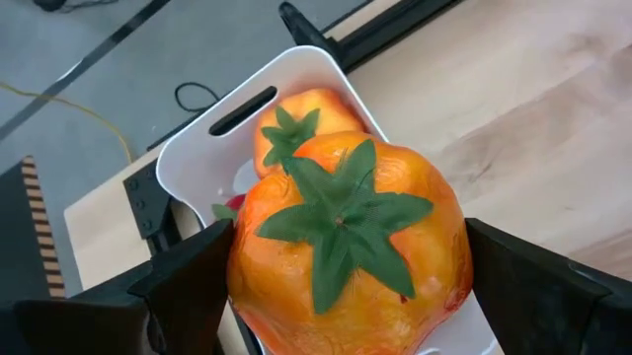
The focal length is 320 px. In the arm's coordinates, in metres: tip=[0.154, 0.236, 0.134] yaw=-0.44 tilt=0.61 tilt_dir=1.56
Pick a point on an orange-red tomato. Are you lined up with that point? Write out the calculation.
Orange-red tomato: at (345, 237)
Going straight down, the gripper lands at: (348, 236)
Error right in the image ≈ 0.005 m
Error up in the image ≈ -0.001 m
Image right, in the arm's axes = (cos(yaw), sin(yaw)) = (cos(-0.44), sin(-0.44)) = (0.905, -0.426)
Image up, in the arm's axes = (-sin(yaw), cos(yaw)) = (0.426, 0.905)
Move = error right × image right + error up × image up = 0.005 × (0.905, -0.426) + (-0.001) × (0.426, 0.905) = (0.004, -0.003) m
New position = tip + move = (0.154, 0.236) + (0.004, -0.003) = (0.158, 0.233) m
Length of the move = √(0.004² + (-0.003)²) = 0.005 m
Lined up (within 0.02 m)? 0.005 < 0.02, so yes
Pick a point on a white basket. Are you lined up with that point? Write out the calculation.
White basket: at (213, 133)
Going straight down, the gripper lands at: (348, 236)
Error right in the image ≈ -0.110 m
Error up in the image ≈ 0.074 m
Image right, in the arm's axes = (cos(yaw), sin(yaw)) = (cos(-0.44), sin(-0.44)) = (0.905, -0.426)
Image up, in the arm's axes = (-sin(yaw), cos(yaw)) = (0.426, 0.905)
Move = error right × image right + error up × image up = -0.110 × (0.905, -0.426) + 0.074 × (0.426, 0.905) = (-0.068, 0.114) m
New position = tip + move = (0.154, 0.236) + (-0.068, 0.114) = (0.086, 0.350) m
Length of the move = √((-0.068)² + 0.114²) = 0.133 m
Lined up (within 0.02 m)? 0.133 ≥ 0.02, so no
